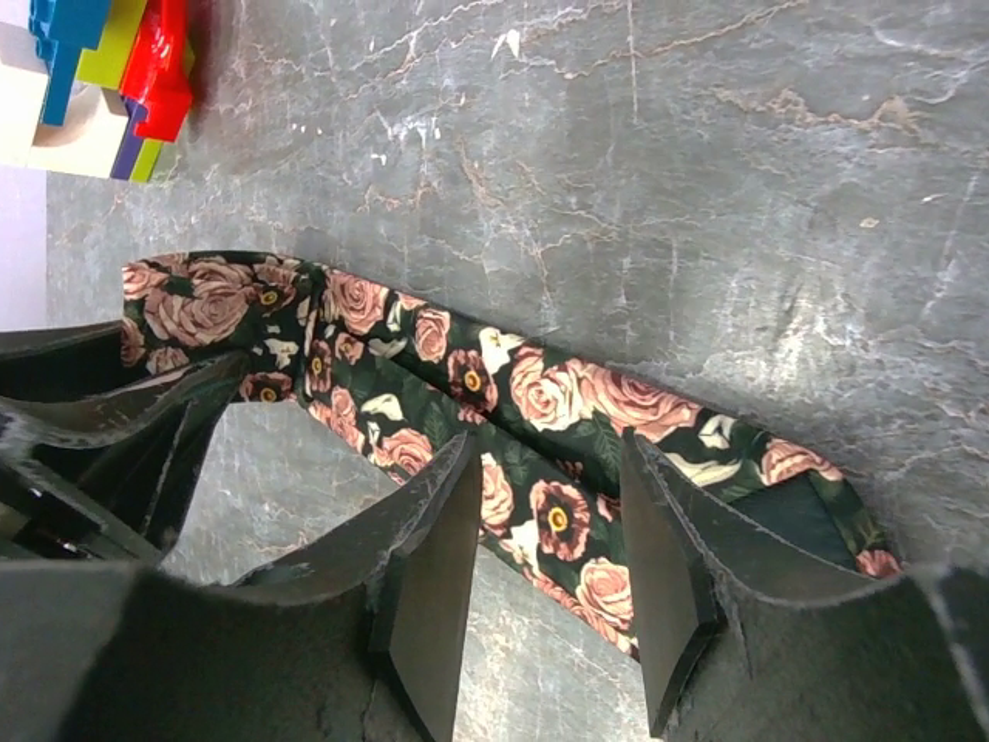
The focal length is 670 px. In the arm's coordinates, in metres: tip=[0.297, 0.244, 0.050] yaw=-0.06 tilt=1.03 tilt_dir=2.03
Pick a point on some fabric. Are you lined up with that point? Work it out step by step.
Fabric: at (407, 374)
Where the gripper would land if lowered vertically: (650, 428)
Error right in the image: about -0.092 m
Error up in the image: about 0.013 m
Image right, in the arm's axes = (cos(yaw), sin(yaw)) = (cos(-0.06), sin(-0.06)) = (0.998, -0.060)
Image up, in the arm's axes = (-sin(yaw), cos(yaw)) = (0.060, 0.998)
Move = error right * image right + error up * image up = -0.092 * (0.998, -0.060) + 0.013 * (0.060, 0.998) = (-0.091, 0.018) m
Target = tip + move = (0.297, 0.244) + (-0.091, 0.018) = (0.206, 0.262) m
Distance to move = sqrt((-0.091)^2 + 0.018^2) = 0.093 m
Lined up (within 0.02 m)? 0.093 >= 0.02, so no
